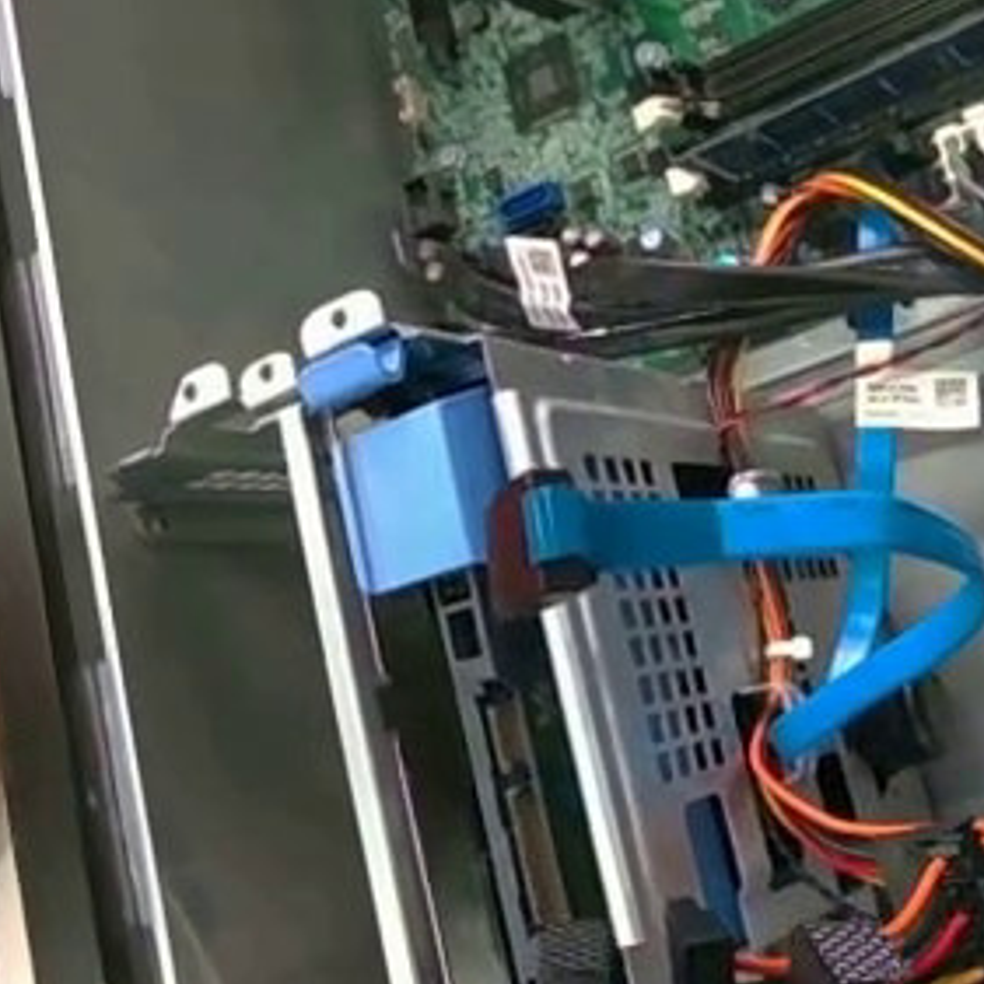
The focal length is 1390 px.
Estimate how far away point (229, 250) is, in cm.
32.0
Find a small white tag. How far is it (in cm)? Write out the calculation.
Pixel: (898, 397)
Opposite edges: (856, 400), (978, 400)
Span in the image = 978 − 856 = 122 px
Actual span ≈ 2.5 cm
Distance = focal length × actual span / span in the image = 1390 × 2.5 / 122 = 28.5 cm
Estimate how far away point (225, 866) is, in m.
0.275
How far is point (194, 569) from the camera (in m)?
0.297
